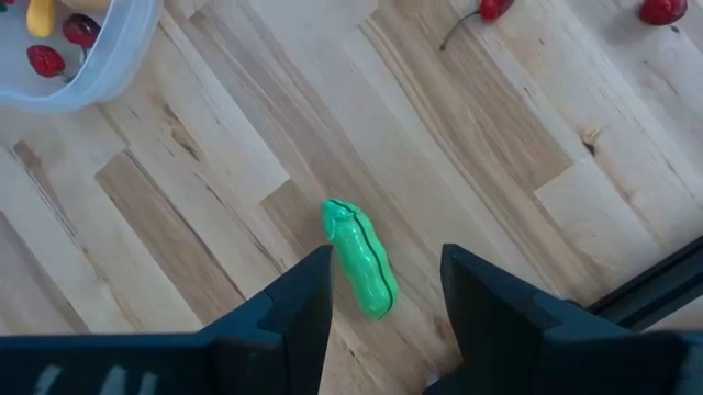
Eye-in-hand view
- How long is the cucumber in reality? In cm, please.
= 8.6
- Does the cucumber stretch wider than 6 cm?
= no
